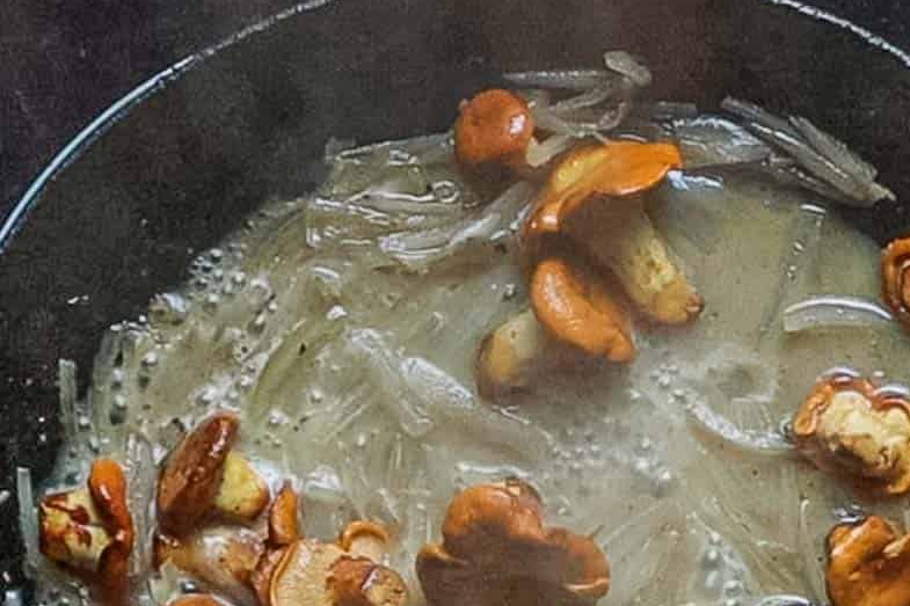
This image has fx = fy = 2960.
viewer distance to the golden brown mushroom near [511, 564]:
60 centimetres
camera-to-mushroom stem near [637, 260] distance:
61 centimetres
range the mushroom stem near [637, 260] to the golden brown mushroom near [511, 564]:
7 centimetres
